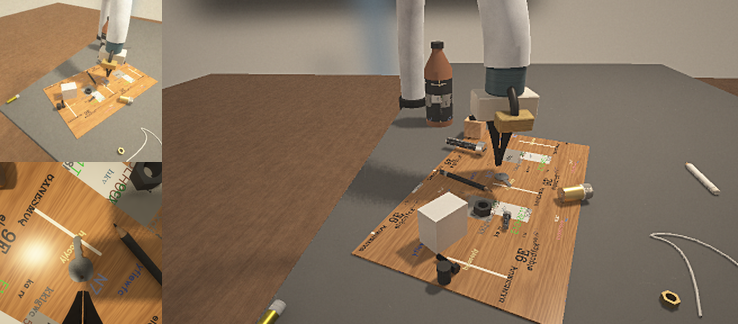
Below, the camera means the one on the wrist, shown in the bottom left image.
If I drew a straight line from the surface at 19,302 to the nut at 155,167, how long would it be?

roughly 190 millimetres

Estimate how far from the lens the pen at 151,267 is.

roughly 104 millimetres

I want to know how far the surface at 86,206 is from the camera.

roughly 110 millimetres

